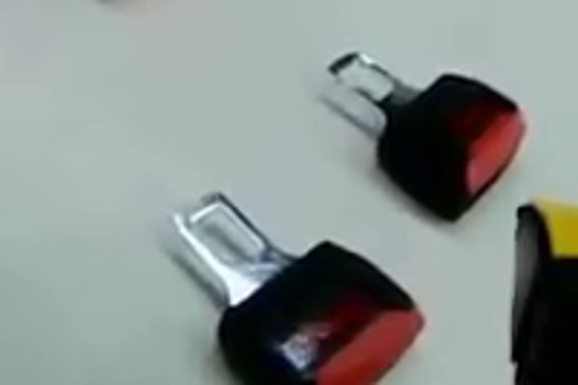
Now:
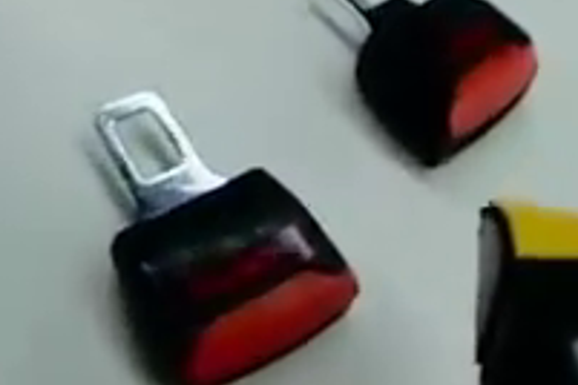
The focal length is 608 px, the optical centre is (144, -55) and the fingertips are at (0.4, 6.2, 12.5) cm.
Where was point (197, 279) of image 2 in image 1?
[297, 336]
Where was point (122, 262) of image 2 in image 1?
[226, 333]
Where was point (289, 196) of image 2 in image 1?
[358, 259]
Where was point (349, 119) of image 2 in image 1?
[375, 190]
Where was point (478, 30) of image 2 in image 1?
[477, 106]
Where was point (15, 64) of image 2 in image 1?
[79, 177]
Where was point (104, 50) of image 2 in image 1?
[153, 153]
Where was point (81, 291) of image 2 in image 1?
[188, 361]
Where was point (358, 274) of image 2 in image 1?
[422, 311]
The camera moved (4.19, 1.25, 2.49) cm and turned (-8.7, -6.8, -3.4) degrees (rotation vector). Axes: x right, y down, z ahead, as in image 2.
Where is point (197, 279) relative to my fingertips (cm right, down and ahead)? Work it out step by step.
Same point in image 1: (297, 336)
Lens distortion: too large to triangulate
Estimated depth ≈ 12.2 cm
Right of the camera ≈ 1.2 cm
Down from the camera ≈ 7.6 cm
From the fingertips = (right, down, depth) − fingertips = (1.2, 7.6, 12.2) − (0.4, 6.2, 12.5) = (0.8, 1.4, -0.3) cm
Is that point where the fingertips would close? maybe
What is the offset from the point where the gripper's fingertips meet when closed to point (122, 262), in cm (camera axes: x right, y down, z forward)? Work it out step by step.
Same point in image 1: (226, 333)
Lens distortion: too large to triangulate
Estimated depth ≈ 13.1 cm
Right of the camera ≈ -0.5 cm
Down from the camera ≈ 7.6 cm
From the fingertips = (right, down, depth) − fingertips = (-0.5, 7.6, 13.1) − (0.4, 6.2, 12.5) = (-0.9, 1.4, 0.6) cm
Is that point where the fingertips would close? maybe
